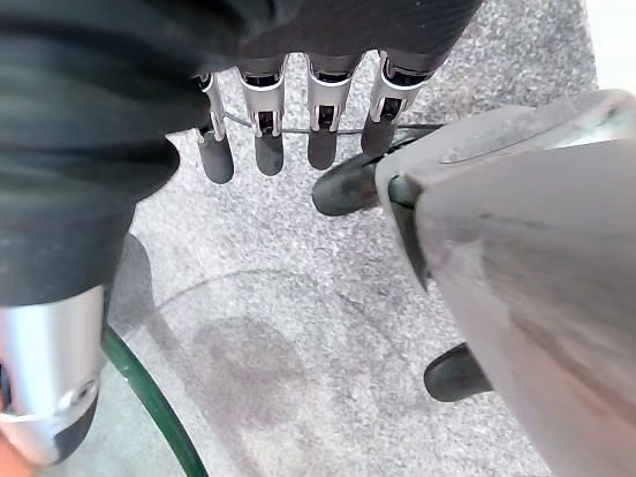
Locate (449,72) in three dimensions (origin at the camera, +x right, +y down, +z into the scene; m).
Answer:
(0.168, -0.214, 0.493)

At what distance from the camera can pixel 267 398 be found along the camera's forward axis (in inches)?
24.27

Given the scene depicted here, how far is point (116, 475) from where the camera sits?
0.71 metres

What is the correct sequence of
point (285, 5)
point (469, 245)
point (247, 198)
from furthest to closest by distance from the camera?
point (247, 198) > point (469, 245) > point (285, 5)

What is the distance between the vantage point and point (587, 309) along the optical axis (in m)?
0.09

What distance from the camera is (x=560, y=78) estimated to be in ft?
1.57

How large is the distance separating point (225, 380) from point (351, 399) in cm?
21.9

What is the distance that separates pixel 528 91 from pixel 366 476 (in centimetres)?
62.8

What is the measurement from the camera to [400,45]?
3.44 inches

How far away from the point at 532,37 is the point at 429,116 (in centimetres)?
14.4

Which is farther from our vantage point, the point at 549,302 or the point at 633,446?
the point at 549,302

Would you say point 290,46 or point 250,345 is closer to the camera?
point 290,46

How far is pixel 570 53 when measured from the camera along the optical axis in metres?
0.47

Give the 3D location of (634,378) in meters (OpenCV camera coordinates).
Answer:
(0.063, 0.028, 0.077)

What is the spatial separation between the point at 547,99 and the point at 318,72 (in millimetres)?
479

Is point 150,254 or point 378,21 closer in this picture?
point 378,21

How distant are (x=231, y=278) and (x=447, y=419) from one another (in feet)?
1.34

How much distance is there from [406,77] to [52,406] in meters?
0.12

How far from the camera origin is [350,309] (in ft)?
1.87

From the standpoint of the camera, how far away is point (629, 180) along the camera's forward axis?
102 mm

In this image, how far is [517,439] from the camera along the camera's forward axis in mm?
579

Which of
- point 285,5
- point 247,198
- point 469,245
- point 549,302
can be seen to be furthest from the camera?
point 247,198

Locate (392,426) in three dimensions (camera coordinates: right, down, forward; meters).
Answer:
(0.119, 0.307, 0.598)
